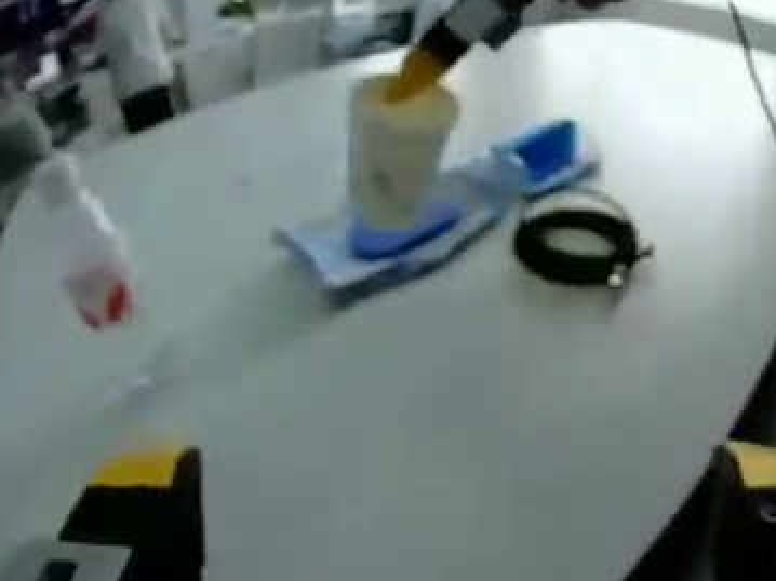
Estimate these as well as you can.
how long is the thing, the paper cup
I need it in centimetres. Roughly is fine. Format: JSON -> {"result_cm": 8}
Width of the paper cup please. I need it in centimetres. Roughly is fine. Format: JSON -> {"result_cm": 5}
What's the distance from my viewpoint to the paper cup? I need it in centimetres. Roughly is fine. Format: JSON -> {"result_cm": 24}
